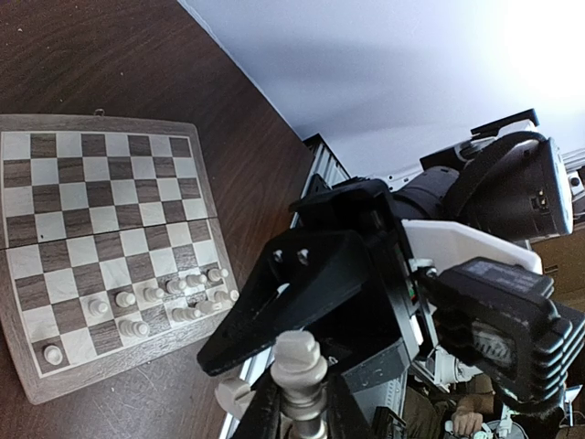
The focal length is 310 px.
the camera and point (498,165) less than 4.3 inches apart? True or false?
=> False
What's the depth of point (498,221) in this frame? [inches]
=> 5.8 inches
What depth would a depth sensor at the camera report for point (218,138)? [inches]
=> 18.9 inches
